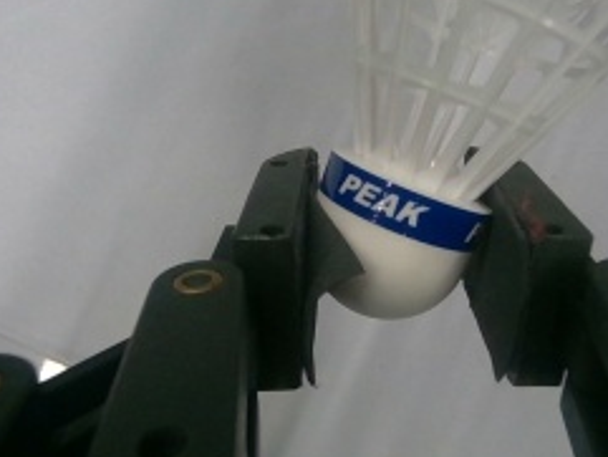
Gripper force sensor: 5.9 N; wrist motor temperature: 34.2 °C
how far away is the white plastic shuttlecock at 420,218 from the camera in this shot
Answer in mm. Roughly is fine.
approximately 92 millimetres

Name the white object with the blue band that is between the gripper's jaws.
A shuttlecock

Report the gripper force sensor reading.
5.9 N

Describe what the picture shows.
A dark robotic gripper holds a white shuttlecock with a blue band reading "PEAK" against a plain light grey background.

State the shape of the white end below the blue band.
Rounded, like a hemisphere

